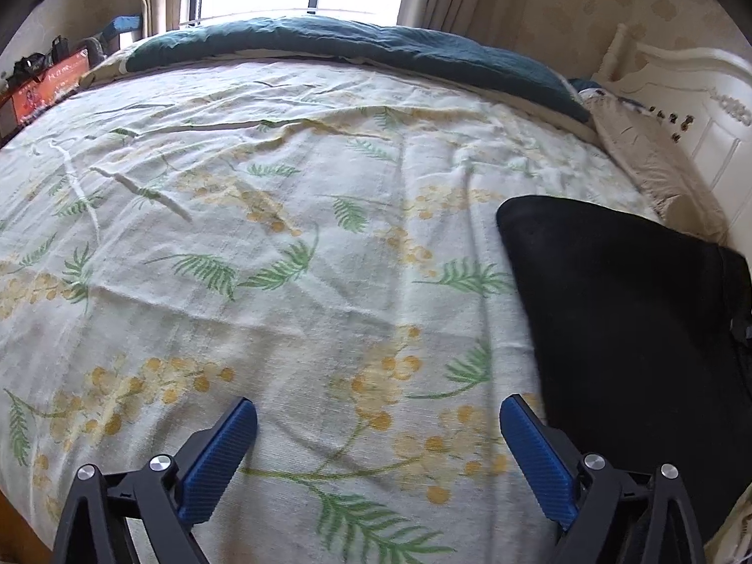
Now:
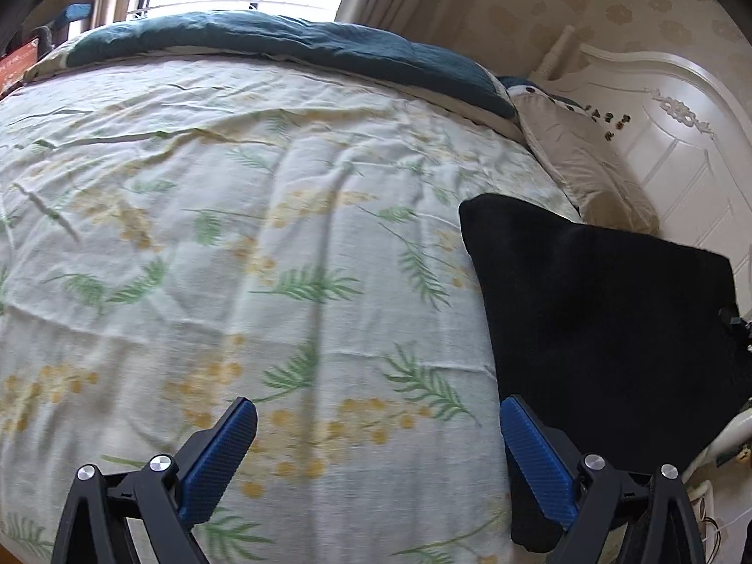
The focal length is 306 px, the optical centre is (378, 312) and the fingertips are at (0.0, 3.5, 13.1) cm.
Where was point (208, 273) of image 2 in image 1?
[364, 260]
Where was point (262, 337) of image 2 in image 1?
[437, 328]
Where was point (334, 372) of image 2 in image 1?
[507, 366]
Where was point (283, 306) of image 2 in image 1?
[452, 298]
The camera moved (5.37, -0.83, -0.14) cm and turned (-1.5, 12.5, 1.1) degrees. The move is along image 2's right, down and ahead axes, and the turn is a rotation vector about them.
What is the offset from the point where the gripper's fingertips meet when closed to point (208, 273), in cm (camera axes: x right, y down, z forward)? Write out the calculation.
In image 1: (364, 260)
Lens distortion: too large to triangulate
Estimated depth: about 15.1 cm
Right of the camera: about -9.5 cm
Down from the camera: about -2.2 cm
From the fingertips = (right, down, depth) - fingertips = (-9.5, -2.2, 15.1) - (0.0, 3.5, 13.1) = (-9.5, -5.7, 2.0) cm
Is that point where the fingertips would close? no
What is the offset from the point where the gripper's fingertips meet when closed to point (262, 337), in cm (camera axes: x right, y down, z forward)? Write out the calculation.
In image 1: (437, 328)
Lens distortion: small
With the camera's turn undone = (437, 328) rotated by (1.5, -12.5, -1.1) degrees = (370, 319)
Disparity in x = 370 - 262 = 108 px
Pixels from centre = 370 - 378 = -8 px
Depth = (focal length * move right - pixels from centre * move ahead) / disparity = (306 * 5.37 - (-8) * (-0.14)) / 108 = (1643.22 - 1.12) / 108 = 1642.1 / 108 = 15.2 cm
Right of the camera: about -6.1 cm
Down from the camera: about 1.3 cm
From the fingertips = (right, down, depth) - fingertips = (-6.1, 1.3, 15.2) - (0.0, 3.5, 13.1) = (-6.1, -2.2, 2.1) cm
Is that point where the fingertips would close? no
